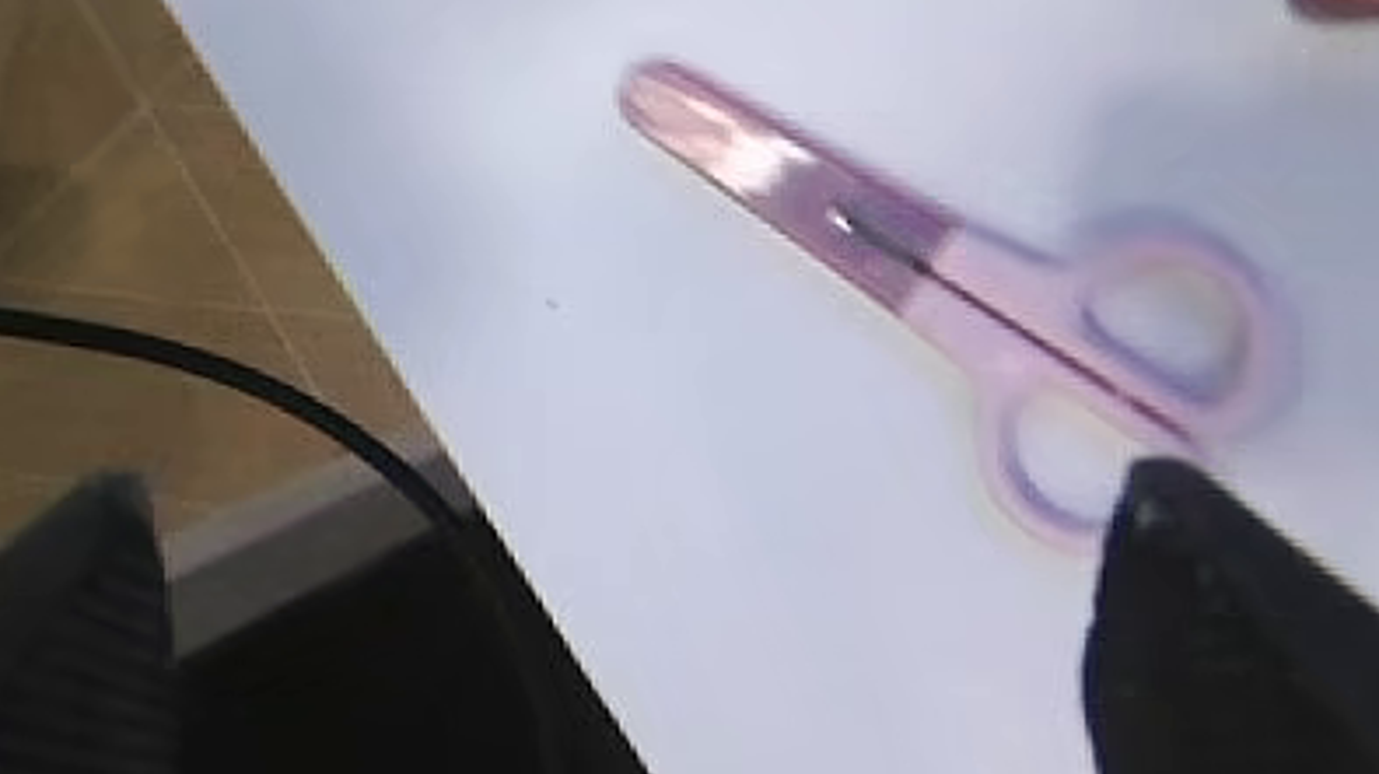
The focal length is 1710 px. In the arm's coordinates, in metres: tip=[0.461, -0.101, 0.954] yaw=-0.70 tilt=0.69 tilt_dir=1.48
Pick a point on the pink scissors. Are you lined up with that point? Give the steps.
Pink scissors: at (981, 299)
Going straight down, the gripper lands at: (1052, 426)
Error right in the picture ≈ -0.010 m
Error up in the picture ≈ 0.020 m
Picture right, in the arm's axes = (cos(yaw), sin(yaw)) = (cos(-0.70), sin(-0.70)) = (0.765, -0.644)
Picture up, in the arm's axes = (-sin(yaw), cos(yaw)) = (0.644, 0.765)
Move = error right · picture right + error up · picture up = -0.010 · (0.765, -0.644) + 0.020 · (0.644, 0.765) = (0.005, 0.022) m
Goal = tip + move = (0.461, -0.101) + (0.005, 0.022) = (0.466, -0.079) m
Distance to move = √(0.005² + 0.022²) = 0.023 m
Lined up (within 0.02 m)? 0.023 ≥ 0.02, so no
